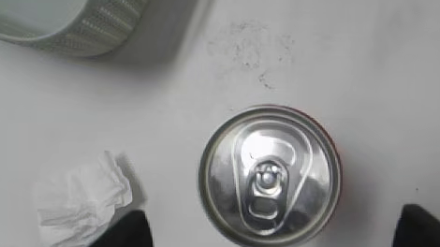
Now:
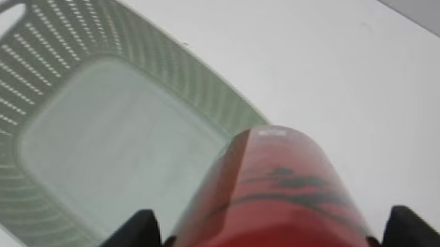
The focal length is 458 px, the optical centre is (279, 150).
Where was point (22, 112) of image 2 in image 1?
out of view
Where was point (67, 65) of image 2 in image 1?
out of view
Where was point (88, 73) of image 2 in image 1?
out of view
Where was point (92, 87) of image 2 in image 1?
out of view
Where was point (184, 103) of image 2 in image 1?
out of view
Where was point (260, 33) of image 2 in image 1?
out of view
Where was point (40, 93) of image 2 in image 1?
out of view
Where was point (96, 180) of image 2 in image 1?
out of view
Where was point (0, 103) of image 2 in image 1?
out of view
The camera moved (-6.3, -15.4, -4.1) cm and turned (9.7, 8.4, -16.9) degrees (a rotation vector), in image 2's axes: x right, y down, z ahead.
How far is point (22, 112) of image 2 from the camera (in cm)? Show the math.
In image 1: out of view, so can't triangulate
Estimated depth: about 35.4 cm
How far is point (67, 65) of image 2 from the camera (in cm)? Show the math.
In image 1: out of view, so can't triangulate
Estimated depth: about 36.2 cm
